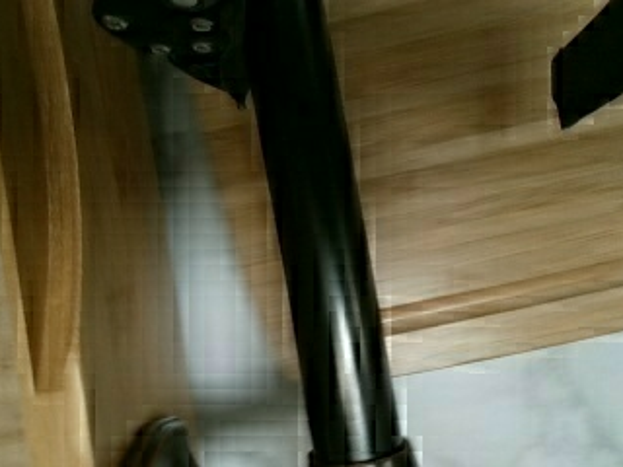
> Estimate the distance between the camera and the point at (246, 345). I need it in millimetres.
229
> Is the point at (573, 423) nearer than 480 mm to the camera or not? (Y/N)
Y
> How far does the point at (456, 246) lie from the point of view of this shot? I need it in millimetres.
218
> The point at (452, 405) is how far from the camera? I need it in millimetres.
229
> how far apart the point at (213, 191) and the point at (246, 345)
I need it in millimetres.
61
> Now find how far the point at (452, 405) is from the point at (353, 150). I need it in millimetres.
102
